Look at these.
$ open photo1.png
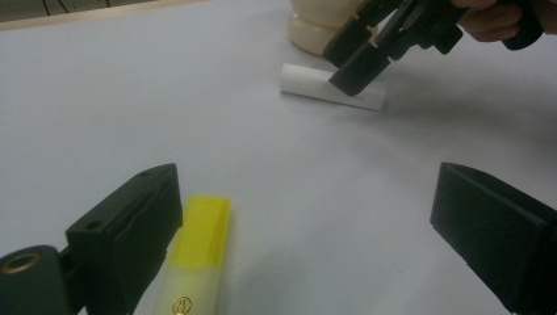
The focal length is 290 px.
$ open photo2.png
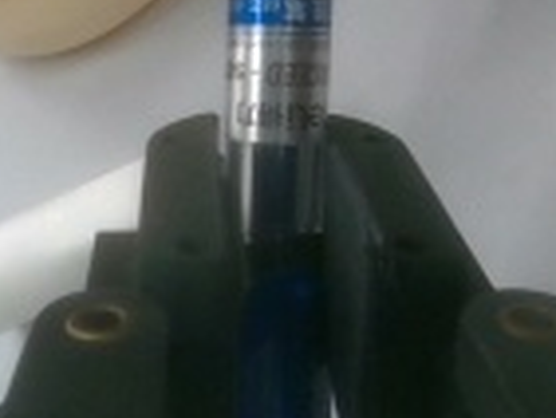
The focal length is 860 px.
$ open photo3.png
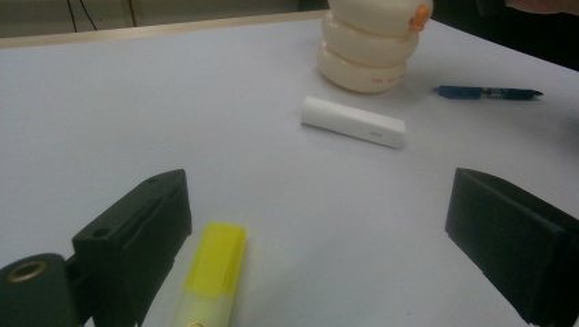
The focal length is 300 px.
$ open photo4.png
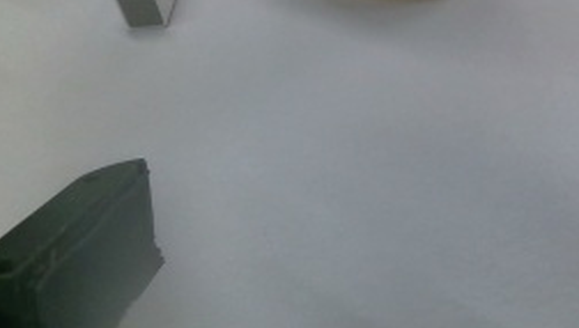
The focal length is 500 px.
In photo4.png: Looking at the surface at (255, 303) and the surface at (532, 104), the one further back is the surface at (532, 104).
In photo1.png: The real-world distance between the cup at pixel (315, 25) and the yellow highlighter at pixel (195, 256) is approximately 25.2 cm.
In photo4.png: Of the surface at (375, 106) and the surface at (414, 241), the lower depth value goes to the surface at (414, 241).
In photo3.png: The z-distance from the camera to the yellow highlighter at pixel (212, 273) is 14.3 cm.
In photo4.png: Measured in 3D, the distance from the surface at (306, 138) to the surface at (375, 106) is 2.9 cm.
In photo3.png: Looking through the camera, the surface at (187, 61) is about 33.6 cm away.
